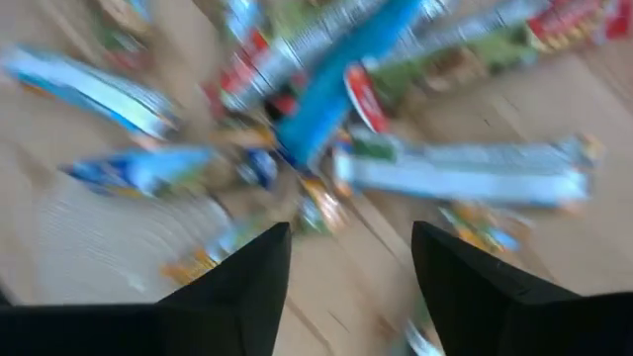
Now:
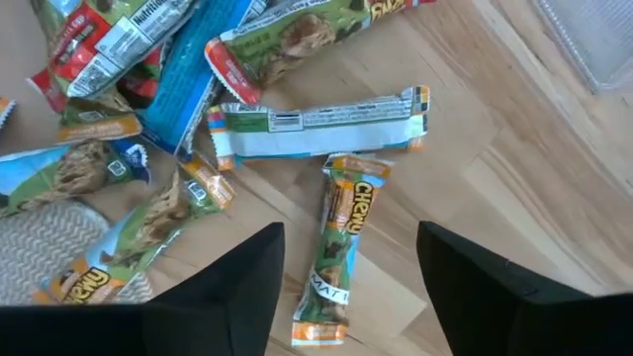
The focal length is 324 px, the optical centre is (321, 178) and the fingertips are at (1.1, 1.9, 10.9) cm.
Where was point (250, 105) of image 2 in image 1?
[379, 133]
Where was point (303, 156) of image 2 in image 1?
[425, 196]
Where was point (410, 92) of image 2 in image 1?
[574, 145]
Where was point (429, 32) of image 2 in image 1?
[612, 75]
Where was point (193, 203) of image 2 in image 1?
[303, 218]
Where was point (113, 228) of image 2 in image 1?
[233, 228]
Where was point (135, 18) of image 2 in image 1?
[292, 42]
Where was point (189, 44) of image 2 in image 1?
[333, 68]
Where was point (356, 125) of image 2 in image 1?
[495, 173]
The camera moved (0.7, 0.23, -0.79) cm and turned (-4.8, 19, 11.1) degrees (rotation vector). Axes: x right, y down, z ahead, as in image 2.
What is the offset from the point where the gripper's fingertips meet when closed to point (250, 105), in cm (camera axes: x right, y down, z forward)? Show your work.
Match in image 1: (379, 133)
Lens distortion: small
Corrected for the turn = (379, 133) rotated by (4.8, -19, -11.1) degrees = (259, 105)
Parallax in x = 259 - 250 = 9 px, too small to triangulate
Depth by eye ≈ 18.1 cm
Right of the camera = (x - centre x) * depth / focal length = (250 - 321) * 18.1 / 324 = -4.0 cm
Down from the camera = (y - centre y) * depth / focal length = (105 - 178) * 18.1 / 324 = -4.1 cm
Offset = (right, down, depth) - fingertips = (-4.0, -4.1, 18.1) - (1.1, 1.9, 10.9) = (-5.1, -6.0, 7.2) cm
Would closing now pinch that exact spot? no
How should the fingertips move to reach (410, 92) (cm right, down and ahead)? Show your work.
Match in image 1: (574, 145)
Lens distortion: small, but the point shifts too little to triangulate reliably
Depth by eye ≈ 19.4 cm
Right of the camera = (x - centre x) * depth / focal length = (410 - 321) * 19.4 / 324 = 5.3 cm
Down from the camera = (y - centre y) * depth / focal length = (92 - 178) * 19.4 / 324 = -5.1 cm
Offset = (right, down, depth) - fingertips = (5.3, -5.1, 19.4) - (1.1, 1.9, 10.9) = (4.2, -7.0, 8.5) cm
Would closing now pinch that exact spot? no
